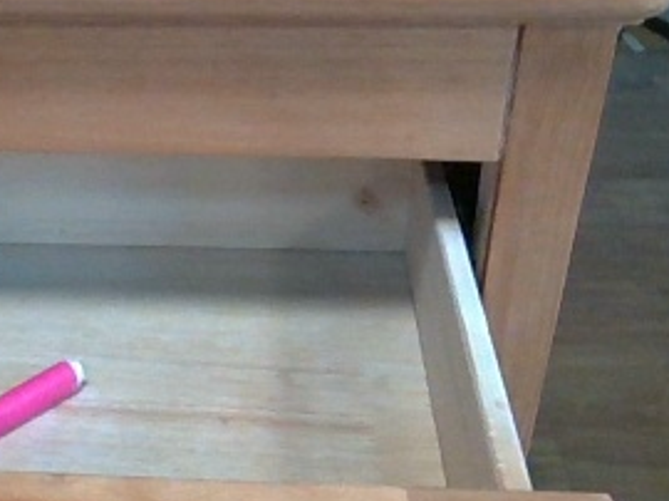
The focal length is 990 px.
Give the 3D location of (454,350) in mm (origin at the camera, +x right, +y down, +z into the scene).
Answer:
(45, 38, 392)

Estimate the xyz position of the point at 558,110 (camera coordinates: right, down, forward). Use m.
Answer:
(0.088, -0.056, 0.405)

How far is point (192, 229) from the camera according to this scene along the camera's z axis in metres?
0.529

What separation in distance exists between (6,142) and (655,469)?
634mm

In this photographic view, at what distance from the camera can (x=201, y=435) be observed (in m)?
0.420

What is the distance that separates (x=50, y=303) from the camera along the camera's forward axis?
487mm

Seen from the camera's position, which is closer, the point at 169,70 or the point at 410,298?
the point at 169,70

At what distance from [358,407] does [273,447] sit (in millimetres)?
44

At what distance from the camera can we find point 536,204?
0.431 m

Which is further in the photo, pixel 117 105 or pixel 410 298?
pixel 410 298

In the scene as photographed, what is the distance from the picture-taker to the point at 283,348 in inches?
18.51

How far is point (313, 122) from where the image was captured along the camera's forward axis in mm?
402

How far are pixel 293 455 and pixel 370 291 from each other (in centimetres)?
12.1

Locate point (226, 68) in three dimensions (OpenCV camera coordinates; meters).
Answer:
(-0.043, -0.072, 0.385)

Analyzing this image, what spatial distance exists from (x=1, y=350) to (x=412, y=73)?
0.757 feet

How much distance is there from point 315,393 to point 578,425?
0.494 meters

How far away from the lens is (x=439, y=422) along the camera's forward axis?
0.420 m

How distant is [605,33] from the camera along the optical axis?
1.265 feet

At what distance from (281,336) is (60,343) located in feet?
0.348

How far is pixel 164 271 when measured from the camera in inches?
20.24
